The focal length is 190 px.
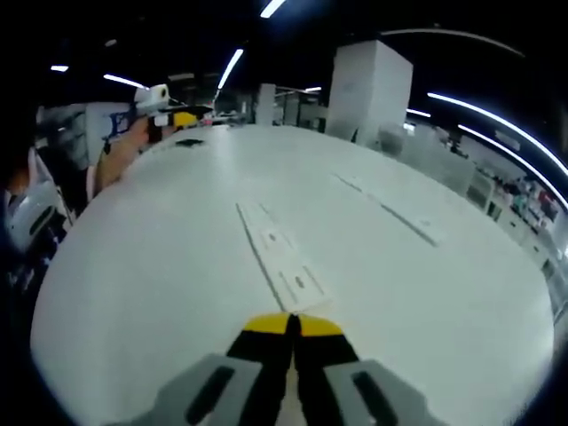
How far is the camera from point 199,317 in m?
0.110

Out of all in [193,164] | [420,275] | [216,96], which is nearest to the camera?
[420,275]

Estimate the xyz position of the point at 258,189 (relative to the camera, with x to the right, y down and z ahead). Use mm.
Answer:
(-52, -61, 296)

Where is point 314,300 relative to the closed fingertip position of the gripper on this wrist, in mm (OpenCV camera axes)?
(7, 1, 9)

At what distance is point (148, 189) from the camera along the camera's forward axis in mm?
271

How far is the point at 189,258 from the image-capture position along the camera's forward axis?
0.510 ft

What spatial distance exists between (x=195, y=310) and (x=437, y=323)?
0.203m

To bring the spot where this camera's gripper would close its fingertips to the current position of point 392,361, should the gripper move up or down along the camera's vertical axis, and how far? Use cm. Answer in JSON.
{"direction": "down", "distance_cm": 3.9}

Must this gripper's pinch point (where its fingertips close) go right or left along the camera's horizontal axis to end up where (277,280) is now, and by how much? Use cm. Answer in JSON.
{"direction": "left", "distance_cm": 2.2}

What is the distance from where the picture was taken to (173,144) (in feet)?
2.220

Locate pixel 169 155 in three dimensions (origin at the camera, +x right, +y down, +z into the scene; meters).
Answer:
(-0.395, -0.235, 0.487)

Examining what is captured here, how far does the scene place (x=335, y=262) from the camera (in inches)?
6.86

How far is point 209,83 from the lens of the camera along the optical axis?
4583mm

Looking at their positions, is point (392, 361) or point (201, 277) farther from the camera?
point (201, 277)

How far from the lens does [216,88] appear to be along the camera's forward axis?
4806mm

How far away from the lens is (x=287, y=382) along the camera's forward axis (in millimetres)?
78

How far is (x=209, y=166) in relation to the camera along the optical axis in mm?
389

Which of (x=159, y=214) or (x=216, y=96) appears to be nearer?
(x=159, y=214)

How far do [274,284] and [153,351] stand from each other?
11.0 centimetres

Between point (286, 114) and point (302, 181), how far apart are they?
22.143ft

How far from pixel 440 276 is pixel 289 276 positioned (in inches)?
7.05

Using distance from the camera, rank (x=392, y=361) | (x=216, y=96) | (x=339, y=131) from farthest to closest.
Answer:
(x=216, y=96) > (x=339, y=131) > (x=392, y=361)

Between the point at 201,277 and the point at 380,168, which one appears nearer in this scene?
the point at 201,277

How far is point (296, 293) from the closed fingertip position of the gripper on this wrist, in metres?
0.014

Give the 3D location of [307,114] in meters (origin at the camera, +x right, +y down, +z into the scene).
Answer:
(0.559, -3.702, 5.347)

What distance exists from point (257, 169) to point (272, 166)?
4.3 cm

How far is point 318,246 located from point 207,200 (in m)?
0.171
